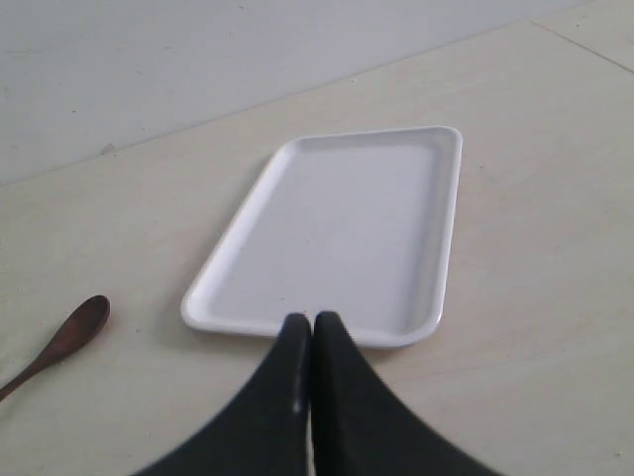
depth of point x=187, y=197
Roughly 0.523 metres from the viewpoint.

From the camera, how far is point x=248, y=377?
Point x=248, y=377 sits about 0.320 metres away.

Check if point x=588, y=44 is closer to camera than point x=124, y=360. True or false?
false

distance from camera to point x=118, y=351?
About 0.371 metres.

